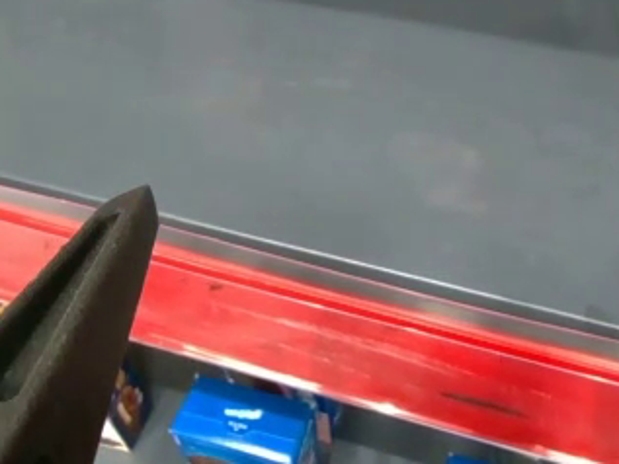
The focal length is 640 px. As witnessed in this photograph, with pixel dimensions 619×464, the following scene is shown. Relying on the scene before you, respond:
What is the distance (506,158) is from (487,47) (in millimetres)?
57

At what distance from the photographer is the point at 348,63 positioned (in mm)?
238

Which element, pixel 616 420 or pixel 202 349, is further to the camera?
pixel 202 349

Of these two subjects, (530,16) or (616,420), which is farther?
(530,16)

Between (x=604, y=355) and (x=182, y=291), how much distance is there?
0.124 meters

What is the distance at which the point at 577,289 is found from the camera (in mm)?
175

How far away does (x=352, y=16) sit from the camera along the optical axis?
0.255 meters

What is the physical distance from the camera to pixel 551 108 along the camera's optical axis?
21.7 centimetres

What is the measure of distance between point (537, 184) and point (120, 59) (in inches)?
6.34

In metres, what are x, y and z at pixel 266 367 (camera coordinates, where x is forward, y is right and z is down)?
(0.209, -0.013, 0.044)

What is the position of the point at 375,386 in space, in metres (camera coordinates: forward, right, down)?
(0.195, 0.021, 0.048)

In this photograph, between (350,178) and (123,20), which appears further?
(123,20)

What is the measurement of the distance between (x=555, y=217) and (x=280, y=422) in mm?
274

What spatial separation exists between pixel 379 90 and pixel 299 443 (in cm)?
26.3

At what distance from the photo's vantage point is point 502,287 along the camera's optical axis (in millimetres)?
177

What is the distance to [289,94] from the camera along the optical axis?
230 millimetres

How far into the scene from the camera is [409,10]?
256 mm

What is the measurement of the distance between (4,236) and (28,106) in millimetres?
51

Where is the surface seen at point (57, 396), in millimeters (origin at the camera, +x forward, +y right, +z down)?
(81, -31, 20)

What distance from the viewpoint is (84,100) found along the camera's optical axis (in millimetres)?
236

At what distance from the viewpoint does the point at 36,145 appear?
0.223 m
